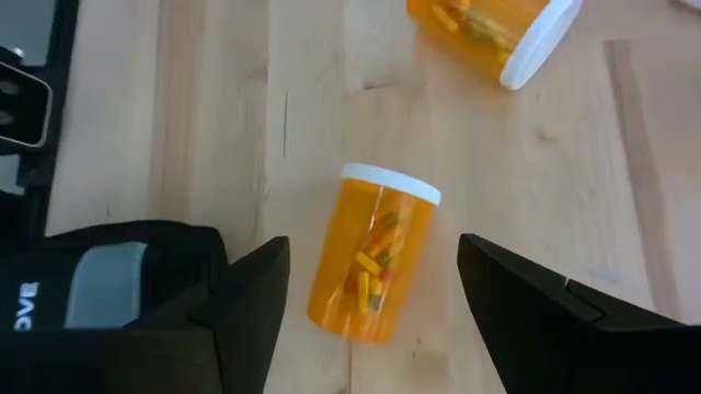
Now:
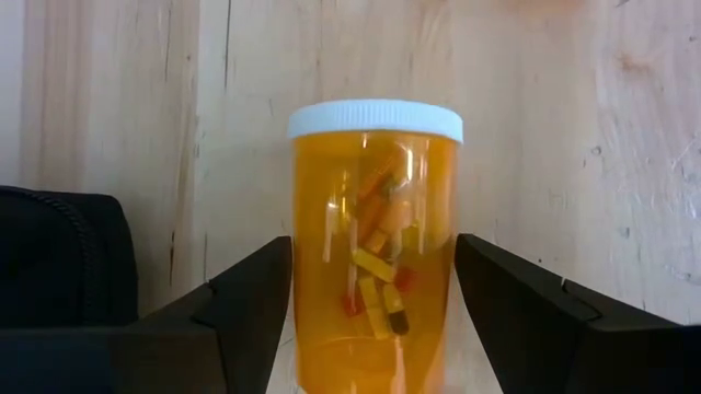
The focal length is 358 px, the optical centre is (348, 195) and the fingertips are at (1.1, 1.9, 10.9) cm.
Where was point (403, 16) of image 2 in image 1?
[398, 111]
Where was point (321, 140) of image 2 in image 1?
[357, 183]
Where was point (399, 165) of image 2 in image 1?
[397, 209]
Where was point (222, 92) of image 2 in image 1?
[282, 159]
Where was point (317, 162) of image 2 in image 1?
[353, 194]
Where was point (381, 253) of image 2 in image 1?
[376, 257]
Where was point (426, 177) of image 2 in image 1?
[411, 220]
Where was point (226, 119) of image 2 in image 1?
[284, 176]
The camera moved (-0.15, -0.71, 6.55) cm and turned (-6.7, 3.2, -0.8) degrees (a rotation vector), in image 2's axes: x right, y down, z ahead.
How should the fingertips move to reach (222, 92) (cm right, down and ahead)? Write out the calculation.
In image 1: (282, 159)
Lens distortion: small
With the camera's turn undone = (282, 159) rotated by (6.7, -3.2, 0.8) degrees = (260, 114)
Parallax in x = 260 - 222 = 38 px
Pixels from centre = 260 - 348 = -88 px
Depth = (focal length × move right - pixels from centre × move ahead) / parallax = (358 × (-0.15) - (-88) × 6.55) / 38 = (-53.7 - (-576.4)) / 38 = 522.7 / 38 = 13.8 cm
Right of the camera = (x - centre x) × depth / focal length = (222 - 348) × 13.8 / 358 = -4.9 cm
Down from the camera = (y - centre y) × depth / focal length = (92 - 195) × 13.8 / 358 = -4.0 cm
From the fingertips = (right, down, depth) - fingertips = (-4.9, -4.0, 13.8) - (1.1, 1.9, 10.9) = (-6.0, -5.9, 2.9) cm
Would closing now pinch that exact spot? no
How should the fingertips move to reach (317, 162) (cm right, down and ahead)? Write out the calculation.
In image 1: (353, 194)
Lens distortion: small, but the parallax is too slight for a reliable depth
Estimated depth ≈ 9.3 cm
Right of the camera = (x - centre x) × depth / focal length = (317 - 348) × 9.3 / 358 = -0.8 cm
Down from the camera = (y - centre y) × depth / focal length = (162 - 195) × 9.3 / 358 = -0.9 cm
From the fingertips = (right, down, depth) - fingertips = (-0.8, -0.9, 9.3) - (1.1, 1.9, 10.9) = (-1.9, -2.8, -1.6) cm
Would closing now pinch that exact spot? no
